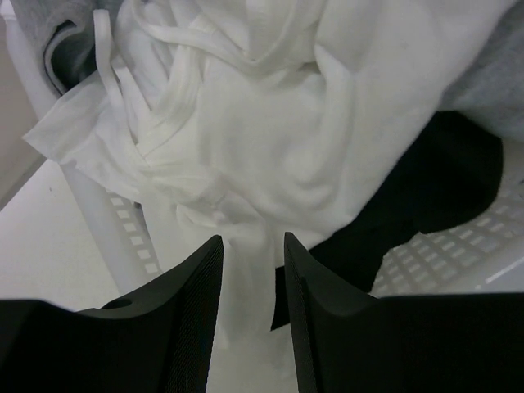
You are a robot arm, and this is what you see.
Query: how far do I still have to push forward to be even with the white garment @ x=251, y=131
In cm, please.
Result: 5.5 cm ahead.
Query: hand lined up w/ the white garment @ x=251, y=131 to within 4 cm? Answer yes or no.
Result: yes
